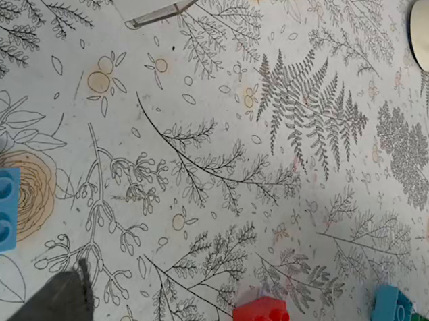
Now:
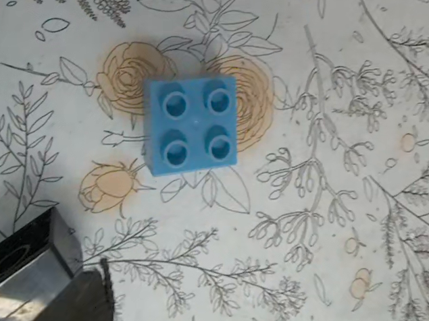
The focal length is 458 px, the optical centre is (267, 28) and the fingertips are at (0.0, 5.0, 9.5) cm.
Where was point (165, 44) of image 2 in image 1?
out of view
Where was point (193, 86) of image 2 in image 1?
out of view
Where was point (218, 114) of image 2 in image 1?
[1, 201]
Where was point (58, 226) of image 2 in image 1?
out of view
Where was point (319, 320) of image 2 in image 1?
out of view
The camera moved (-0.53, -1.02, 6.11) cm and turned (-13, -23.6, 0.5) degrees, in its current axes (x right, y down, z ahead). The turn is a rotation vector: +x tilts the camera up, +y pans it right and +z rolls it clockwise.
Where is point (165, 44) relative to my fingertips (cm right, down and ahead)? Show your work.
Match in image 1: out of view, so can't triangulate
Estimated depth ≈ 18.2 cm
Right of the camera = (x - centre x) · depth / focal length = (165 - 267) · 18.2 / 458 = -4.1 cm
Down from the camera = (y - centre y) · depth / focal length = (44 - 28) · 18.2 / 458 = 0.6 cm
From the fingertips = (right, down, depth) - fingertips = (-4.1, 0.6, 18.2) - (0.0, 5.0, 9.5) = (-4.1, -4.4, 8.7) cm
Is that point where the fingertips would close? no
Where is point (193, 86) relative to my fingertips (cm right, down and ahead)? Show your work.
Match in image 1: out of view, so can't triangulate
Estimated depth ≈ 16.7 cm
Right of the camera = (x - centre x) · depth / focal length = (193 - 267) · 16.7 / 458 = -2.7 cm
Down from the camera = (y - centre y) · depth / focal length = (86 - 28) · 16.7 / 458 = 2.1 cm
From the fingertips = (right, down, depth) - fingertips = (-2.7, 2.1, 16.7) - (0.0, 5.0, 9.5) = (-2.7, -2.9, 7.2) cm
Is that point where the fingertips would close? no
